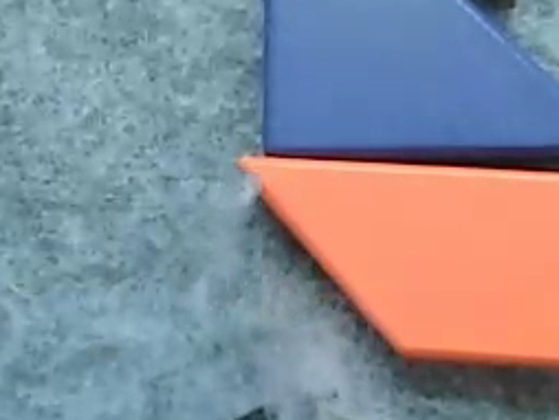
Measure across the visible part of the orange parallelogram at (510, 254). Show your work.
Actual size: about 2.5 cm
Edges: (503, 363), (517, 170)
Apparent size = sqrt((517 - 503)^2 + (363 - 170)^2) = 194 px
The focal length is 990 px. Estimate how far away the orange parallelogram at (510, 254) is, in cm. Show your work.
Depth = focal length * actual size / apparent size = 990 * 2.5 / 194 = 12.8 cm
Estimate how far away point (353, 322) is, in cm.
13.5
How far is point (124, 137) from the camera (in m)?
0.140
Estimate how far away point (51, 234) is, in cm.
13.9
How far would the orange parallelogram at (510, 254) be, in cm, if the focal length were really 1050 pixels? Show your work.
Depth = focal length * actual size / apparent size = 1050 * 2.5 / 194 = 13.5 cm
